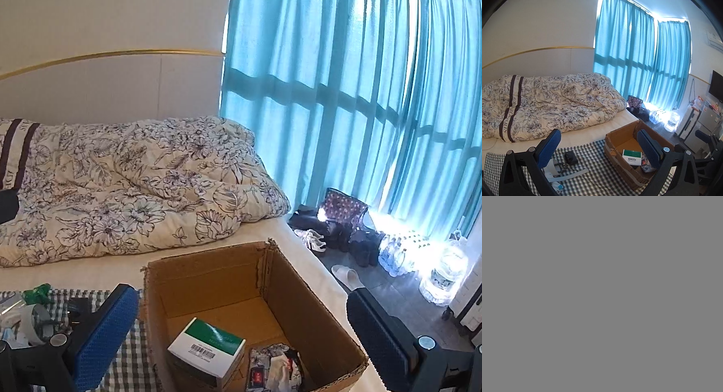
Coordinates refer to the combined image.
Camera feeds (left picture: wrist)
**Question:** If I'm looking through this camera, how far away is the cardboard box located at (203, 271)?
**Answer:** 40.6cm

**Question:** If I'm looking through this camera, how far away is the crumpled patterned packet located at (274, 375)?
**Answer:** 29.5cm

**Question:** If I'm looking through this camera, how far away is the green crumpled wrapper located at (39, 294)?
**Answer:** 38.0cm

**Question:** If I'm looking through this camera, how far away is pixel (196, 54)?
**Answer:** 113.5cm

